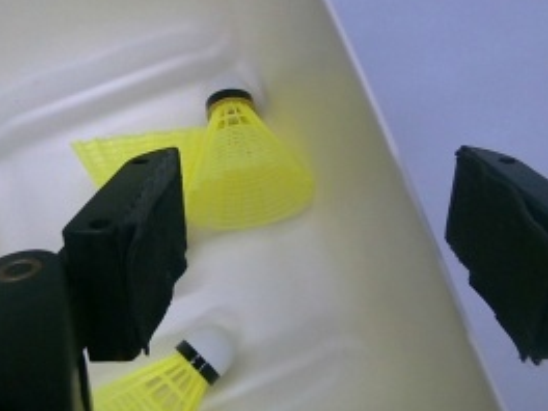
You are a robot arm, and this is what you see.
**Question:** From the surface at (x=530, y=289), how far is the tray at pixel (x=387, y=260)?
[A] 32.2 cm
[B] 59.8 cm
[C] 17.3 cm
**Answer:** [C]

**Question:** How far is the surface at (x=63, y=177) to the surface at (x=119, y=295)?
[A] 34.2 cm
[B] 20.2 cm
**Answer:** [B]

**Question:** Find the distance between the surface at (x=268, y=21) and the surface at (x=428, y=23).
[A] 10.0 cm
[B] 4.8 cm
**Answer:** [A]

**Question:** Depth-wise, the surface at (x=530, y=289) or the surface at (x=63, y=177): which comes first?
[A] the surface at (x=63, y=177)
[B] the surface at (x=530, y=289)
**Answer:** [B]

